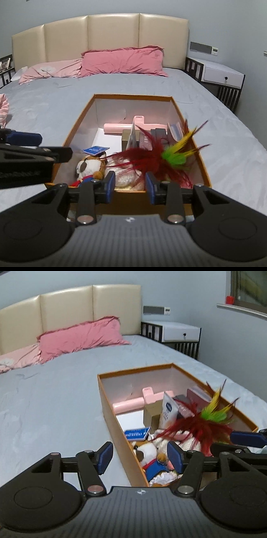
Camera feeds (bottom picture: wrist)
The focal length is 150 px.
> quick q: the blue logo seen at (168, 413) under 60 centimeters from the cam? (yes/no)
yes
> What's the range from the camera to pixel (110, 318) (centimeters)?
approximately 118.6 centimeters
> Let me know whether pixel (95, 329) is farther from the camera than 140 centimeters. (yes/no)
no
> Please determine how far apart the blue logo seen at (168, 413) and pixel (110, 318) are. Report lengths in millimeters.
approximately 1221 millimeters
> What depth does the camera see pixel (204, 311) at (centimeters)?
approximately 124.5 centimeters
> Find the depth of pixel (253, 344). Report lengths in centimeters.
approximately 91.9 centimeters
